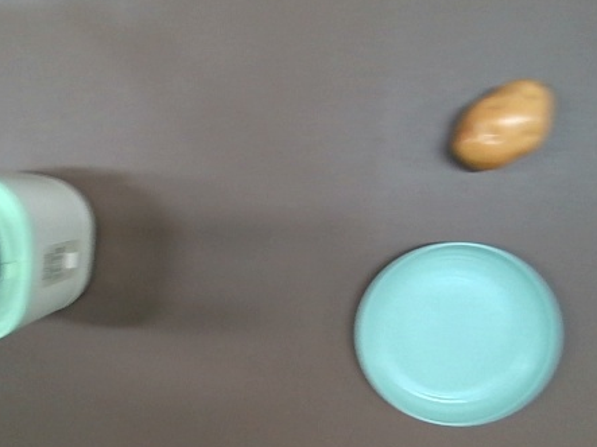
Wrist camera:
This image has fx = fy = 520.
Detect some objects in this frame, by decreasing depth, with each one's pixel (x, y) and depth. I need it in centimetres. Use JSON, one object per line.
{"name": "turquoise plate", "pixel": [446, 333], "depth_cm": 55.2}
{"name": "brown potato", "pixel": [512, 120], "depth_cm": 47.3}

